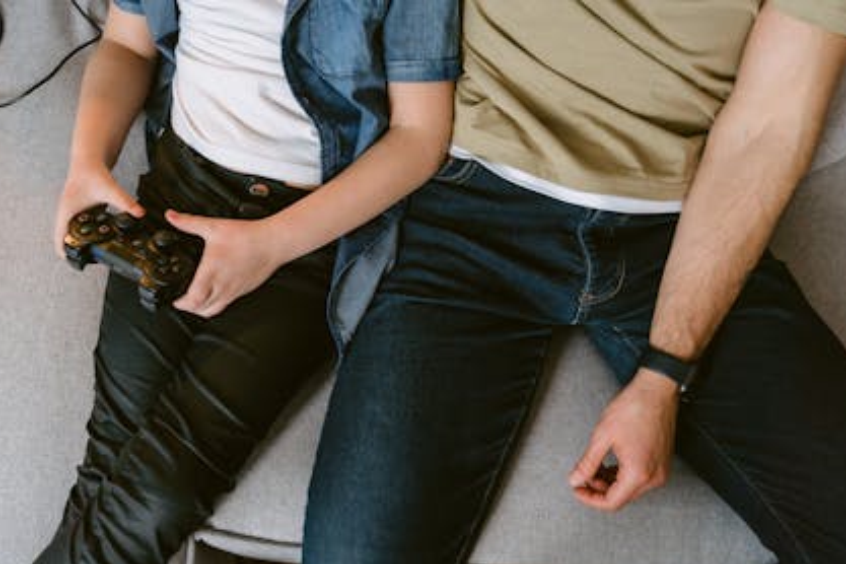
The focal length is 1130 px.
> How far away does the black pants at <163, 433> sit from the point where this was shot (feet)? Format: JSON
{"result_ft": 4.3}
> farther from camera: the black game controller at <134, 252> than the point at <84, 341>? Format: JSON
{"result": false}
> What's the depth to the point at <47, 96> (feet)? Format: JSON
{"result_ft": 5.2}
